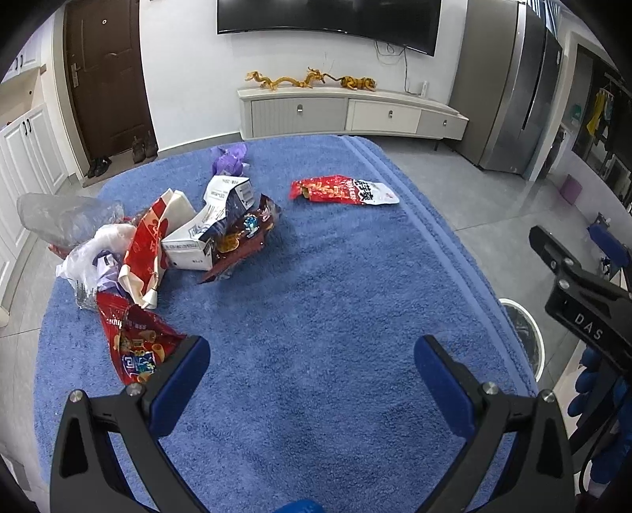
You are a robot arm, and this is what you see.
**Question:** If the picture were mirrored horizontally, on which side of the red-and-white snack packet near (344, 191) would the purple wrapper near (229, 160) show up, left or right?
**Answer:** Right.

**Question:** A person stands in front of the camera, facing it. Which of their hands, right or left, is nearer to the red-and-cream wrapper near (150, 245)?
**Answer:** Right.

